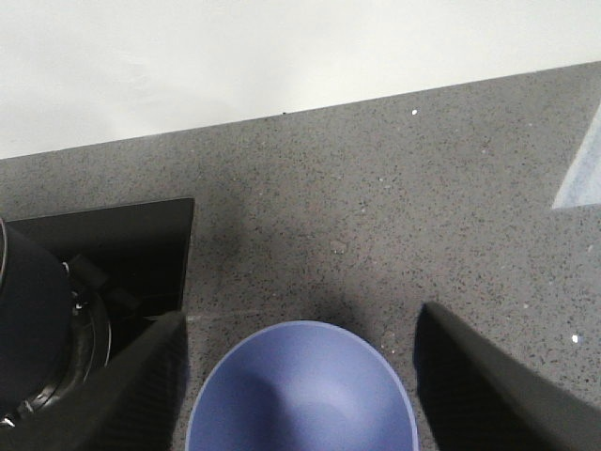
Going 50 cm along the direction the fingers point: short of the bowl located at <301, 389> still?
No.
Is the bowl located at <301, 389> higher or lower than the gripper's aim point in the wrist camera, and by what distance?
Jog 18.6 cm down.
